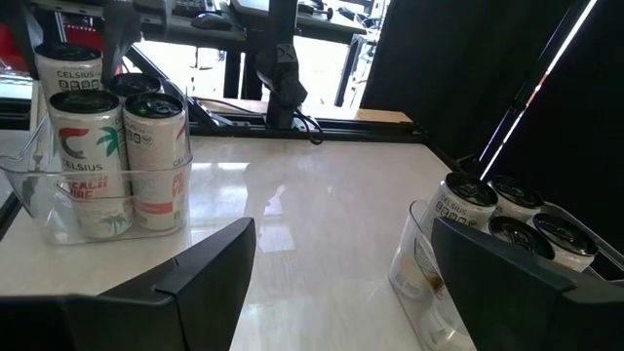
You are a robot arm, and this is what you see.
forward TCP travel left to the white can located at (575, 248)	13cm.
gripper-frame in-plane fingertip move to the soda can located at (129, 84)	Left by 21cm, up by 3cm.
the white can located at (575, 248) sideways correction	Right by 21cm.
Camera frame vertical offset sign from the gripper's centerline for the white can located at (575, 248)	Down.
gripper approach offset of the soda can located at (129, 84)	25cm.
